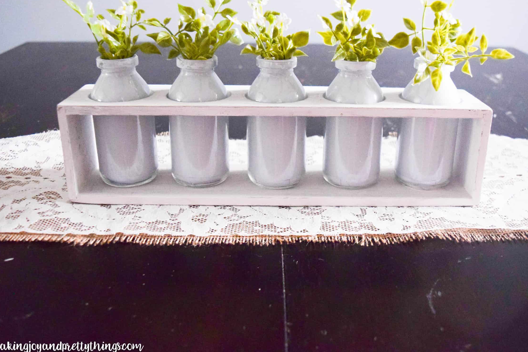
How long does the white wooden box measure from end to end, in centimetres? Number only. 40.5
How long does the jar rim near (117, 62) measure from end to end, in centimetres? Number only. 4.0
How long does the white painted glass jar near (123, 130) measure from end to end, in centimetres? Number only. 12.0
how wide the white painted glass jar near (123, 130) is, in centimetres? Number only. 5.6
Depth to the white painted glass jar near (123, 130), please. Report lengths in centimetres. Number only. 68.1
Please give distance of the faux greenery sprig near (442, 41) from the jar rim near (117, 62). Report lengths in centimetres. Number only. 29.6
